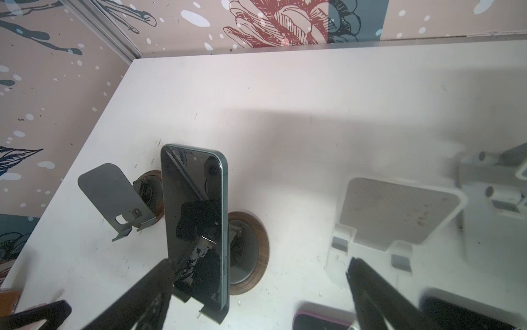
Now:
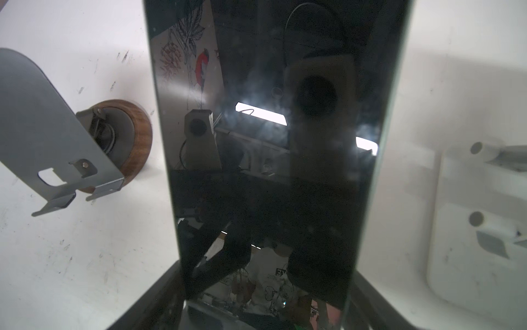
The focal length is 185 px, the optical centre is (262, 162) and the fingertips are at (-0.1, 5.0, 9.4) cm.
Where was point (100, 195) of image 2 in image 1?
[144, 227]
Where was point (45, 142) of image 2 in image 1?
[119, 201]
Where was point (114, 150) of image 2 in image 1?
[151, 201]
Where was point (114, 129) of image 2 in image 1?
[152, 188]
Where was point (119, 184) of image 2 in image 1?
[153, 221]
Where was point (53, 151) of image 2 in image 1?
[122, 205]
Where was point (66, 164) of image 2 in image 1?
[127, 212]
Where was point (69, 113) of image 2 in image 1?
[130, 186]
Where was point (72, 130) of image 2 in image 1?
[131, 194]
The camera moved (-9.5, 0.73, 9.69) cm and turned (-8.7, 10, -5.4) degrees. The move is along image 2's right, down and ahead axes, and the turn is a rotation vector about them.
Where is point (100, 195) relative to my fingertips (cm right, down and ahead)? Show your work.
Match in image 1: (144, 227)
Lens distortion: small
With the camera's turn undone = (144, 227) rotated by (8.7, -10, 5.4) degrees = (93, 190)
Parallax in x = 93 - 100 = -7 px, too small to triangulate
Depth ≈ 14.6 cm
Right of the camera = (x - centre x) · depth / focal length = (100 - 262) · 14.6 / 185 = -12.8 cm
Down from the camera = (y - centre y) · depth / focal length = (195 - 162) · 14.6 / 185 = 2.6 cm
From the fingertips = (right, down, depth) - fingertips = (-12.8, 2.6, 14.6) - (-0.1, 5.0, 9.4) = (-12.7, -2.4, 5.2) cm
Would closing now pinch that exact spot? no
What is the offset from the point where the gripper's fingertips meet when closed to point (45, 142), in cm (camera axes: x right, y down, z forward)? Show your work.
Match in image 1: (119, 201)
Lens distortion: small, but non-square pixels can throw off triangulation
Depth ≈ 13.3 cm
Right of the camera ≈ -15.7 cm
Down from the camera ≈ -1.3 cm
From the fingertips = (right, down, depth) - fingertips = (-15.7, -1.3, 13.3) - (-0.1, 5.0, 9.4) = (-15.6, -6.3, 3.9) cm
Would closing now pinch that exact spot? no
